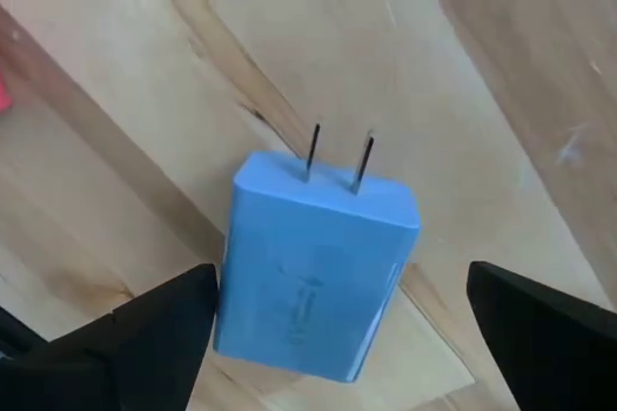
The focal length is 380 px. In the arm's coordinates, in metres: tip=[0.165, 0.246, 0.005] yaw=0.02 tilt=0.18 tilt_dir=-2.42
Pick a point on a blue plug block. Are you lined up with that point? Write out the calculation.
Blue plug block: at (313, 282)
Where the gripper would land: (351, 275)
Gap right in the image ≈ -0.009 m
Gap up in the image ≈ 0.007 m
Image right, in the arm's axes = (cos(yaw), sin(yaw)) = (cos(0.02), sin(0.02)) = (1.000, 0.020)
Image up, in the arm's axes = (-sin(yaw), cos(yaw)) = (-0.020, 1.000)
Move = gap right × image right + gap up × image up = -0.009 × (1.000, 0.020) + 0.007 × (-0.020, 1.000) = (-0.009, 0.007) m
Target = tip + move = (0.165, 0.246) + (-0.009, 0.007) = (0.156, 0.253) m
Length of the move = √((-0.009)² + 0.007²) = 0.011 m
Lined up (within 0.02 m)? 0.011 < 0.02, so yes
